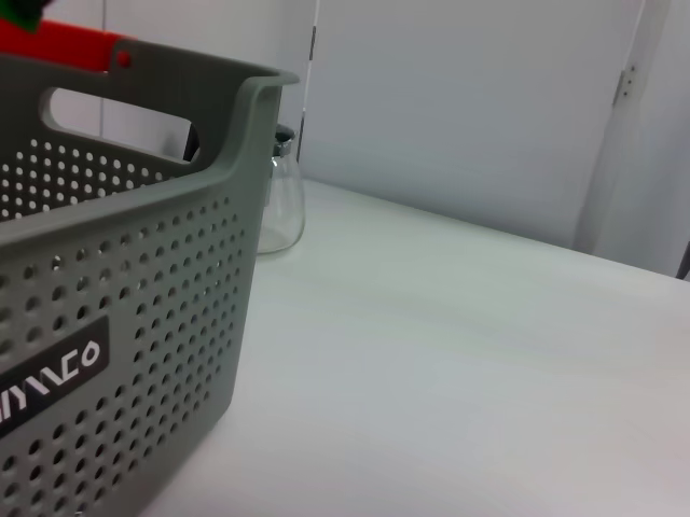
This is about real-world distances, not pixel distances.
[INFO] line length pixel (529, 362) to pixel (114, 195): 36.7 cm
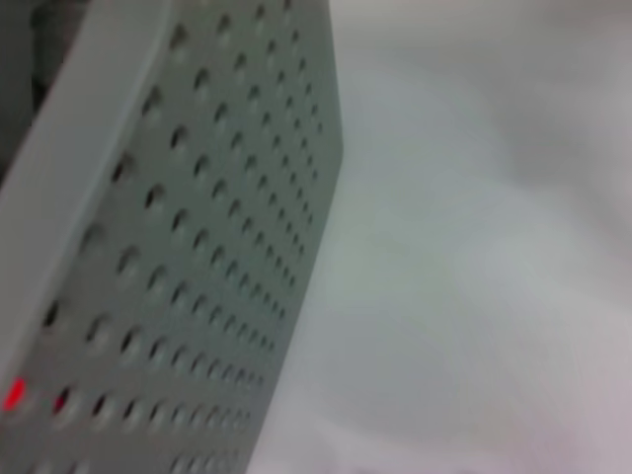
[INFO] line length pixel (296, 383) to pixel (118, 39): 15.6 cm
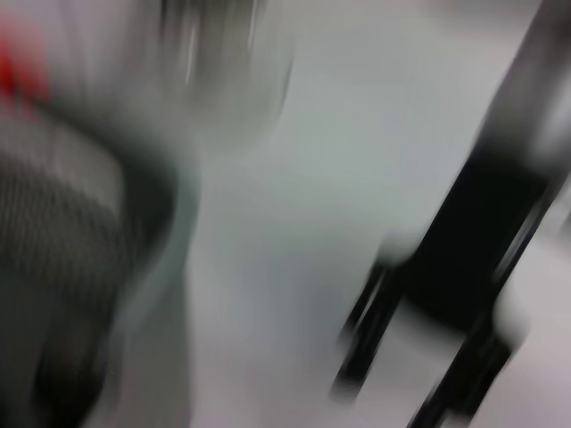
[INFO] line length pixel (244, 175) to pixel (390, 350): 21.7 cm
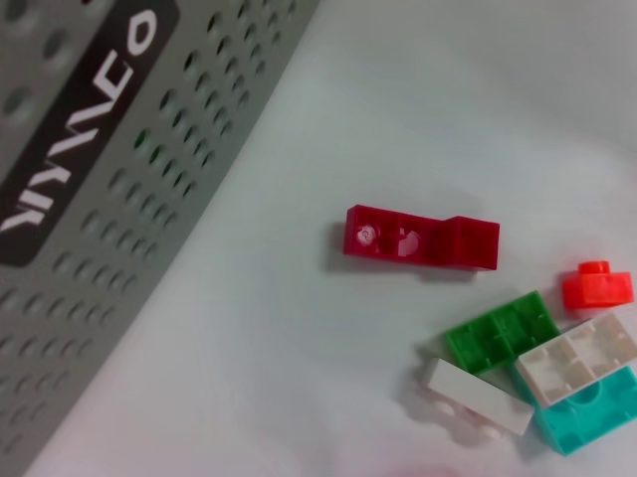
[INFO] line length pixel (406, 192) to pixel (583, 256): 6.2 cm
